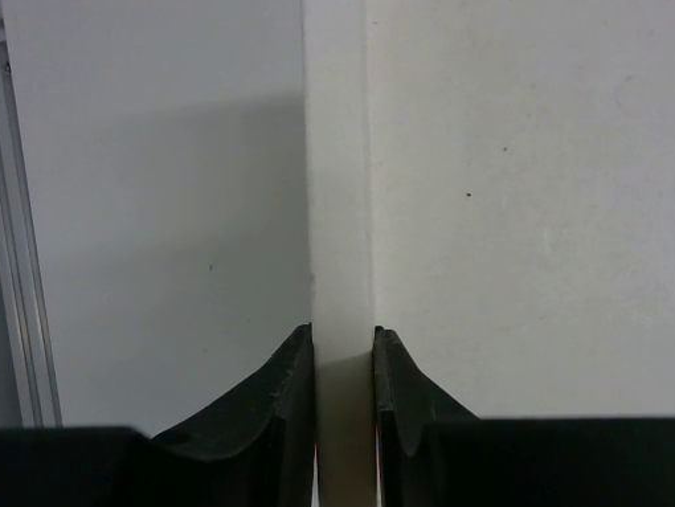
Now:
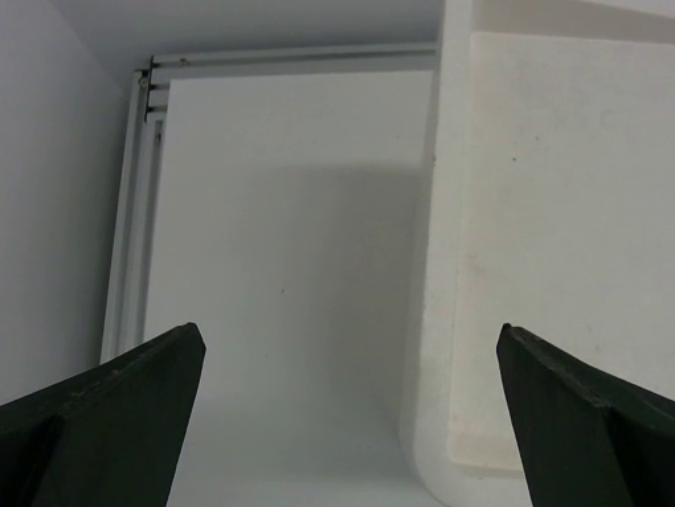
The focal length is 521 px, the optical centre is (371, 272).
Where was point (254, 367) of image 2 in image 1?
[193, 364]
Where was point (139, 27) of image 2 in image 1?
out of view
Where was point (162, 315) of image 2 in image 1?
[67, 315]
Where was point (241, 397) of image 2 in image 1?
[184, 401]
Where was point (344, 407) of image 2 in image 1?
hidden
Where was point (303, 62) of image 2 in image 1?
out of view
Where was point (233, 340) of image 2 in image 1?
[161, 335]
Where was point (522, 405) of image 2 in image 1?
on the gripper
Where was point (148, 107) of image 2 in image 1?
out of view
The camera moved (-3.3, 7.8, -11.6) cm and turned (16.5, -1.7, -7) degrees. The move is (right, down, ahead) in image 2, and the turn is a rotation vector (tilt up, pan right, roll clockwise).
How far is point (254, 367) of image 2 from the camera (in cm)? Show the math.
Same point in image 1: (193, 364)
Lens distortion: small
Without the rotation = (193, 364) rotated by (-16.5, 1.7, 7) degrees = (174, 505)
Disparity in y = 505 - 367 = 138 px
Pixels from centre = 505 - 272 = 233 px
Depth = (focal length * move down - pixels from centre * move ahead) / disparity = (521 * 7.8 - 233 * (-11.6)) / 138 = (4063.8 - (-2702.8)) / 138 = 6766.6 / 138 = 49.0 cm
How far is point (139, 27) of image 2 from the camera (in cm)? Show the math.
Same point in image 1: out of view, so can't triangulate
Depth ~ 57.5 cm
